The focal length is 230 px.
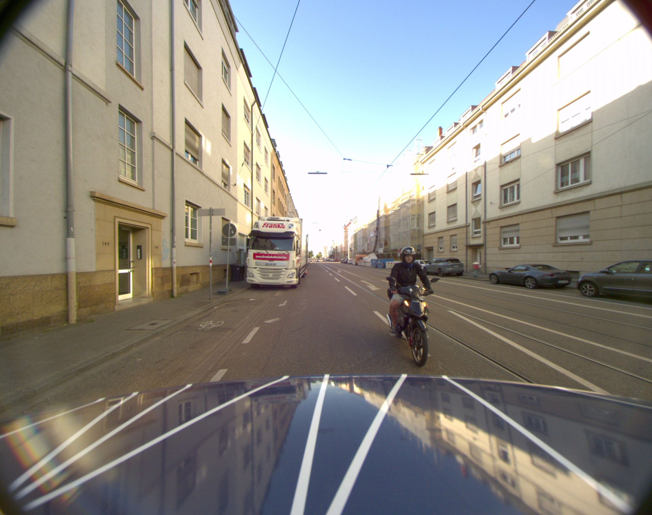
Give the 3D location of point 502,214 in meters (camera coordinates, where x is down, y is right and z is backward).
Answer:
(-3.56, 13.74, -17.93)

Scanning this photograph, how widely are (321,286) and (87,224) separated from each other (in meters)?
10.2

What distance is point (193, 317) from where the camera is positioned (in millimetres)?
6248

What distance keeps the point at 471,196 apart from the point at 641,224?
1210 centimetres

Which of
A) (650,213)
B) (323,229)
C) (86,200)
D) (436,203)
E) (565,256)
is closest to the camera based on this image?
(86,200)

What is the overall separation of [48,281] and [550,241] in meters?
21.8

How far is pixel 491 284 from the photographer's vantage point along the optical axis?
1429cm

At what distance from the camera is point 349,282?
49.6 ft

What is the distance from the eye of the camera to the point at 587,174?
12758mm

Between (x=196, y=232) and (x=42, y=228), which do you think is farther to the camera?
(x=196, y=232)

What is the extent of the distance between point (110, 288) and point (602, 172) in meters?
21.2

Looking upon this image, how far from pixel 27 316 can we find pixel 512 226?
23.6 meters

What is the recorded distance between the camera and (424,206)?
3042cm

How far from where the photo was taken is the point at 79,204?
517cm

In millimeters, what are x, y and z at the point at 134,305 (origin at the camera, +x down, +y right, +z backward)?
(1361, -5789, -6865)

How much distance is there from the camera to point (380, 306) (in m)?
7.64

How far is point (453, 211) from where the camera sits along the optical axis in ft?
80.6

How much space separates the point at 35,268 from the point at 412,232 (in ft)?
109

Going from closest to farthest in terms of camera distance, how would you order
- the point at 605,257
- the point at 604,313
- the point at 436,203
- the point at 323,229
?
the point at 604,313 → the point at 605,257 → the point at 436,203 → the point at 323,229

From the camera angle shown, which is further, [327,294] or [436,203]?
[436,203]

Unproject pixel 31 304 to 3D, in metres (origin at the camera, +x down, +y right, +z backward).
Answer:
(0.84, -5.51, -4.27)

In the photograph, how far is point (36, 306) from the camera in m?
4.34

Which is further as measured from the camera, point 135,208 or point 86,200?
point 135,208
